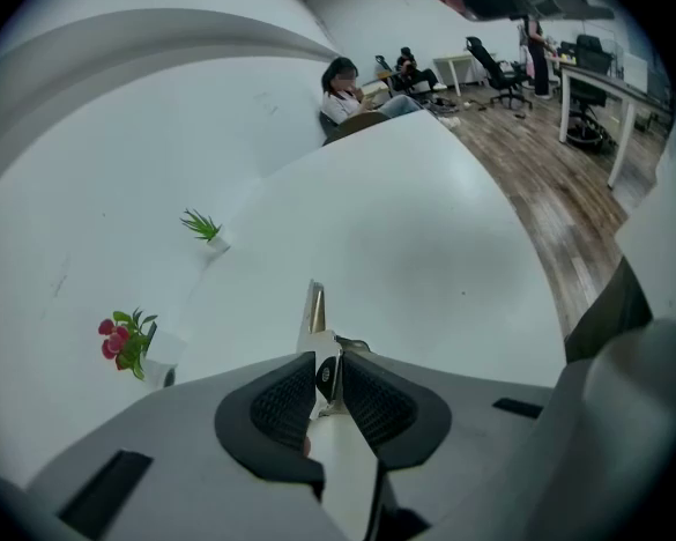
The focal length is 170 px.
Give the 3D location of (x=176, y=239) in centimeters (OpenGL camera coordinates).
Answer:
(-40.8, 7.8, -33.7)

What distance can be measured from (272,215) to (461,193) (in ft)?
1.178

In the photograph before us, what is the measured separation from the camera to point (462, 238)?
153mm

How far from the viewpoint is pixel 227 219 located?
1.581 ft

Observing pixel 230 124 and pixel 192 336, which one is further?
pixel 230 124

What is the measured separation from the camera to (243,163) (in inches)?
21.14

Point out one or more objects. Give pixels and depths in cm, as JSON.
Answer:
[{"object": "small green plant", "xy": [201, 225], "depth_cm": 34.4}, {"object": "white table", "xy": [418, 239], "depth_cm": 17.5}]

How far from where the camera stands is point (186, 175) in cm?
35.3

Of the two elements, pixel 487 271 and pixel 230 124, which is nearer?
pixel 487 271

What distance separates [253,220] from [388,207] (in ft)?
1.140

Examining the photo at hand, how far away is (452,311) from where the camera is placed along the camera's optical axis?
0.414 ft

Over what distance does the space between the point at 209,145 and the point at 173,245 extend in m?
0.358

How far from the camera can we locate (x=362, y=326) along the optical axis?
15.3 centimetres

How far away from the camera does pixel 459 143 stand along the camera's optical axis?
0.748 ft

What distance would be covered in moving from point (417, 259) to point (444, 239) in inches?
1.40

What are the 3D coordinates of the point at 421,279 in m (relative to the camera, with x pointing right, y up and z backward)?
(0.076, -0.008, -0.152)

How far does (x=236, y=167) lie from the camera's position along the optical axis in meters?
0.511

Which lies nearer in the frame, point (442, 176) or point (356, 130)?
point (442, 176)
